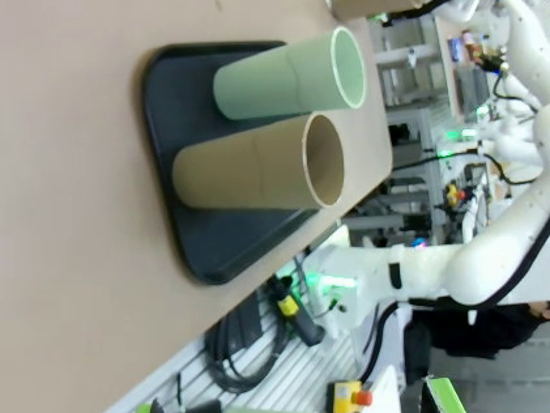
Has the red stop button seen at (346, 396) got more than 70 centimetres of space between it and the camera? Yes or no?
Yes.
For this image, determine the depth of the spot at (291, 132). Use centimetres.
39.6 centimetres.
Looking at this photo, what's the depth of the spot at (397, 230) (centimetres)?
267.7 centimetres.
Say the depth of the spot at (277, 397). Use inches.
34.8 inches.
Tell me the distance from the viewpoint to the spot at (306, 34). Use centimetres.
76.4 centimetres.
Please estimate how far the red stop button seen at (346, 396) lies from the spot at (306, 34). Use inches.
30.9 inches.
